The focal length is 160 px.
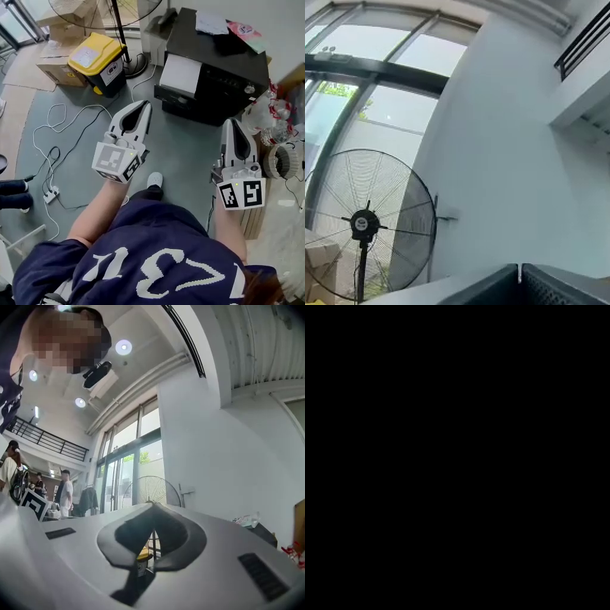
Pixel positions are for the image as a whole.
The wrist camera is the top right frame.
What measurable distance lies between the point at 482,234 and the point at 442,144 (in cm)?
84.4

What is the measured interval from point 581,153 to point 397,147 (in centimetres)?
226.3

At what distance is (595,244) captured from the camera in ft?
3.99

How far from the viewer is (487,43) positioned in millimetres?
2286

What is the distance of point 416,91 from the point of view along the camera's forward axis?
2.23m

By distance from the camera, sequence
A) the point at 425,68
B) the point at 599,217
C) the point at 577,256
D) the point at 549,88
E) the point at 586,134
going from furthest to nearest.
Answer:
1. the point at 425,68
2. the point at 549,88
3. the point at 586,134
4. the point at 599,217
5. the point at 577,256

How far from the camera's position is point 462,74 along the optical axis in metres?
1.90

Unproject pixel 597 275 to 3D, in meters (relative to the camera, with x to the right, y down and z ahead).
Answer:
(1.538, 1.438, 1.041)

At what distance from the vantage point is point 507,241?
1.18 meters

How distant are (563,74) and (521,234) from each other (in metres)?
2.50

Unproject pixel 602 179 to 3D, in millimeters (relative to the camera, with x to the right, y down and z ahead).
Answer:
(1980, 304, 1633)

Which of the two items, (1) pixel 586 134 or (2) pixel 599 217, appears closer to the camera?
(2) pixel 599 217

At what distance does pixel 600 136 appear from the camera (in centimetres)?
182.4

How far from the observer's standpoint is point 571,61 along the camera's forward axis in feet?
6.76

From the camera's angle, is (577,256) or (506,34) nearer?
(577,256)

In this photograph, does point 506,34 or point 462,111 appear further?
point 506,34

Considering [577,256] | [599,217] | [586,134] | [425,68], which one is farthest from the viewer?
[425,68]

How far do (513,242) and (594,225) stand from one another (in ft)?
3.84

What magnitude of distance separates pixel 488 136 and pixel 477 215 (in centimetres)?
76.4

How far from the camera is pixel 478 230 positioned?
1.20 meters

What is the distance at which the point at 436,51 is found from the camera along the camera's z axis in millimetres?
2646

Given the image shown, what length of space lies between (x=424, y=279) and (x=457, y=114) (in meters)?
1.45

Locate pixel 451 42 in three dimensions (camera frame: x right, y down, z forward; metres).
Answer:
(-0.227, -1.958, 2.827)
